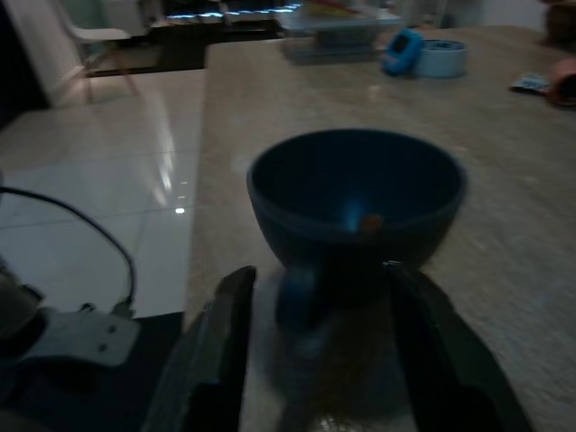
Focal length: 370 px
[request] Is it pixel column 191, row 262 or pixel column 523, row 183 that's farther from the camera?
[reply] Farther: pixel column 523, row 183
[request] Is it the bowl near column 357, row 203 or pixel column 258, row 87 that's farther from the camera?
[reply] Farther: pixel column 258, row 87
[request] Is it pixel column 268, row 354 or pixel column 465, row 144 that's farther from the camera?
[reply] Farther: pixel column 465, row 144
[request] Is it pixel column 475, row 219 or pixel column 189, row 394 that's farther from the camera?
[reply] Farther: pixel column 475, row 219
